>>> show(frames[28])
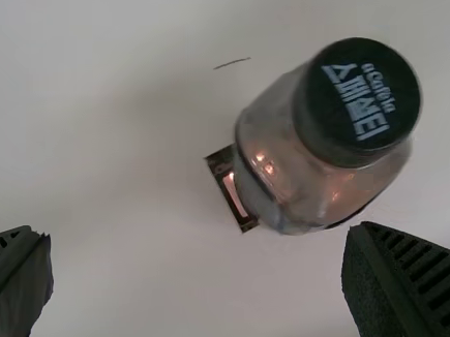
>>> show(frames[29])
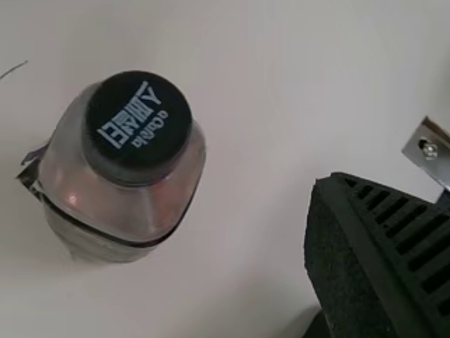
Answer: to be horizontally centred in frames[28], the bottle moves left.
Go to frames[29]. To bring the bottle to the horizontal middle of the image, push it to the right.
